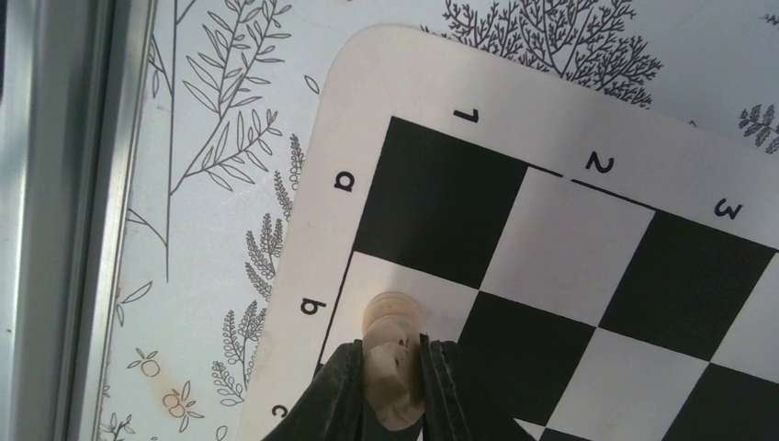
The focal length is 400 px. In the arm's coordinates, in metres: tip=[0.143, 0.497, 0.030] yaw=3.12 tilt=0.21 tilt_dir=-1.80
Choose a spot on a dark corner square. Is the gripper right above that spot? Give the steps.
Dark corner square: pixel (445, 186)
Going straight down, the gripper lands at: (399, 364)
Gap right in the image: about 0.013 m
Gap up in the image: about 0.040 m
Image right, in the arm's axes = (cos(yaw), sin(yaw)) = (cos(3.12), sin(3.12)) = (-1.000, 0.022)
Image up, in the arm's axes = (-sin(yaw), cos(yaw)) = (-0.022, -1.000)
Move = gap right * image right + gap up * image up = 0.013 * (-1.000, 0.022) + 0.040 * (-0.022, -1.000) = (-0.014, -0.040) m
Goal = tip + move = (0.143, 0.497) + (-0.014, -0.040) = (0.129, 0.457) m
Distance to move = sqrt((-0.014)^2 + (-0.040)^2) = 0.042 m
Lined up (within 0.02 m)? 0.042 >= 0.02, so no
